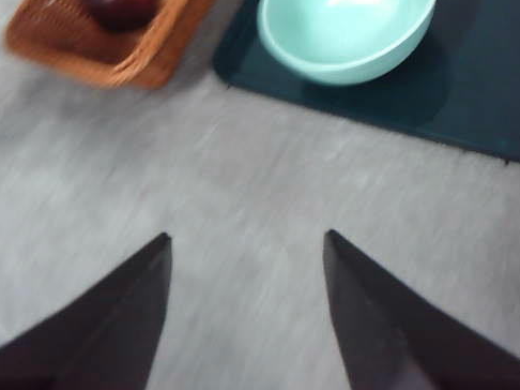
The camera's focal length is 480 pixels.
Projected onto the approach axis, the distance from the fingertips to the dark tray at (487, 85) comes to 20 cm.
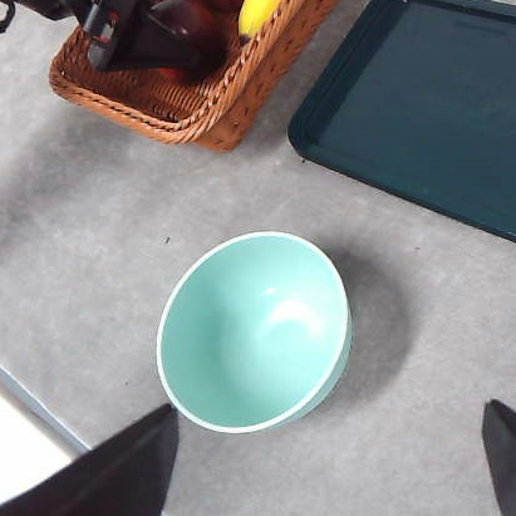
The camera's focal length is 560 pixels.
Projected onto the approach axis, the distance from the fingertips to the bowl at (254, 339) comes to 23 cm.
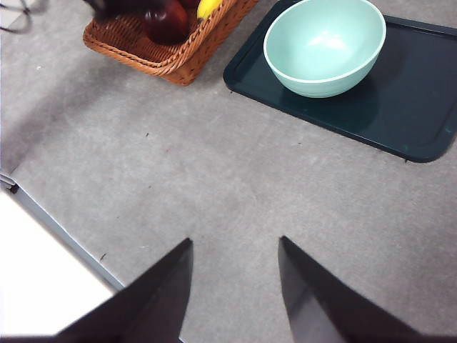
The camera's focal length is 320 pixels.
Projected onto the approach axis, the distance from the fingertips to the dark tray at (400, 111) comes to 22 cm.
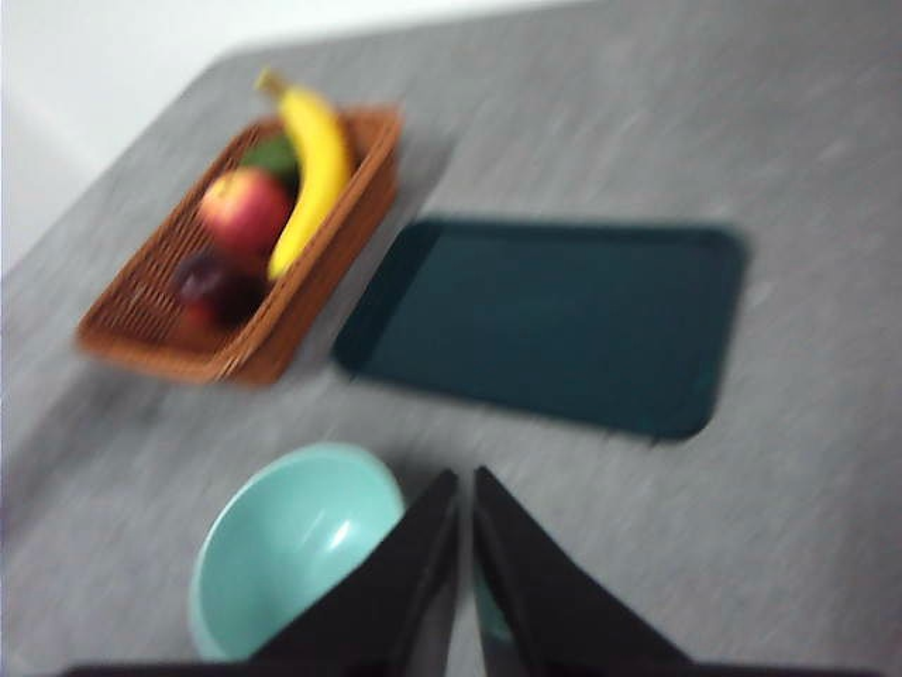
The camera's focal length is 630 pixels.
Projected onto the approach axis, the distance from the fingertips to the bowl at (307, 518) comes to 20 cm.
